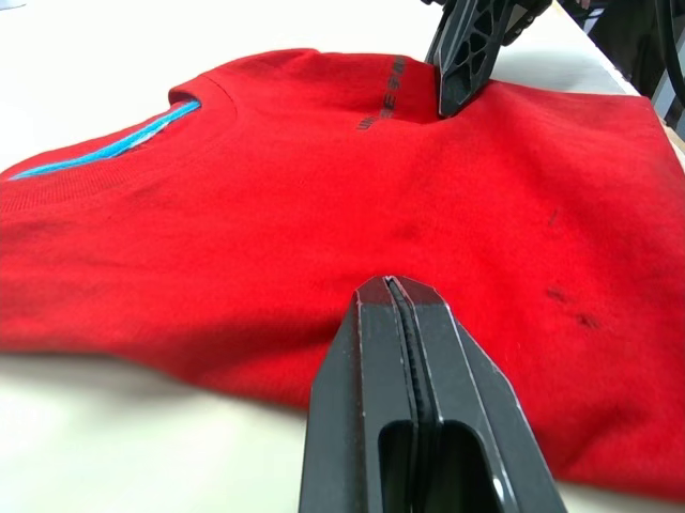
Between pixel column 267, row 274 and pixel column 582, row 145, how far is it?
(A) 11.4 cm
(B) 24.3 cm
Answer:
A
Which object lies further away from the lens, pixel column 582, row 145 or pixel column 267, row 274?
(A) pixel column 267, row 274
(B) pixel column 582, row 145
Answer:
B
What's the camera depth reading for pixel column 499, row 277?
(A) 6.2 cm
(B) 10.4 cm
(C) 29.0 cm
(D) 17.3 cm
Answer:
B
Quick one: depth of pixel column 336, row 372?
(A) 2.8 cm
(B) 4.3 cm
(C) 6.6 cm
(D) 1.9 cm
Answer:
C
